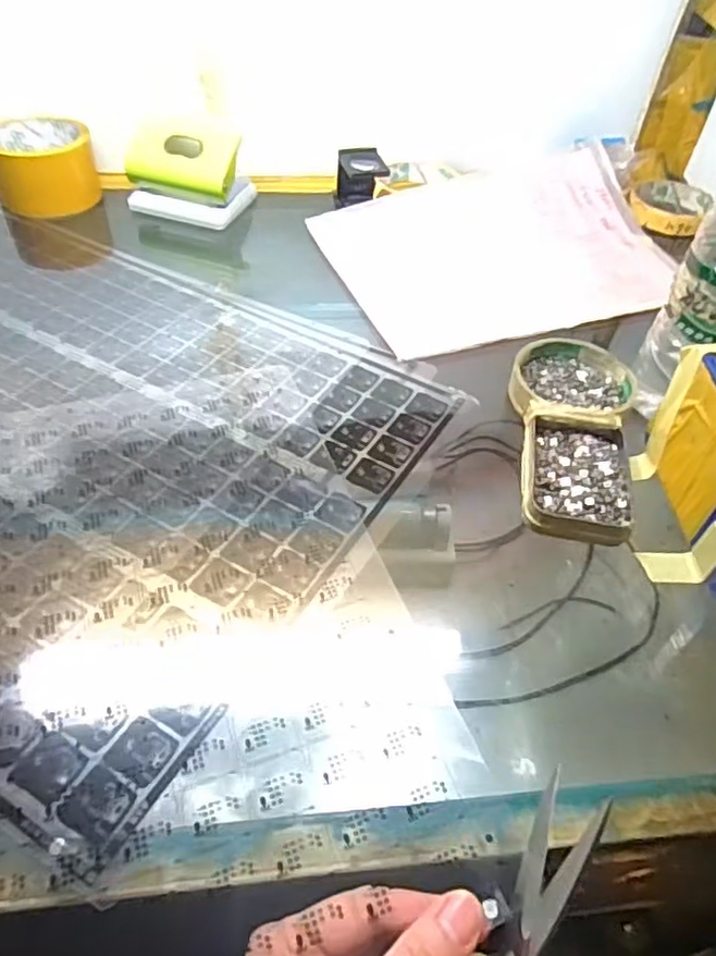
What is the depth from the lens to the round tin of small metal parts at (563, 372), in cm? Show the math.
Edge pixels: (508, 385), (634, 380)
True size across the line of sight ≈ 8.8 cm
Size in pixels = √((634 - 508)² + (385 - 380)²) = 126 px
Focal length ≈ 660 px
Depth = focal length × true size / size in pixels = 660 × 8.8 / 126 = 46.1 cm
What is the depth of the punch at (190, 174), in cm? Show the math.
Edge pixels: (128, 196), (256, 195)
True size across the line of sight ≈ 11.9 cm
Size in pixels = √((256 - 128)² + (196 - 195)²) = 128 px
Depth = focal length × true size / size in pixels = 660 × 11.9 / 128 = 61.4 cm
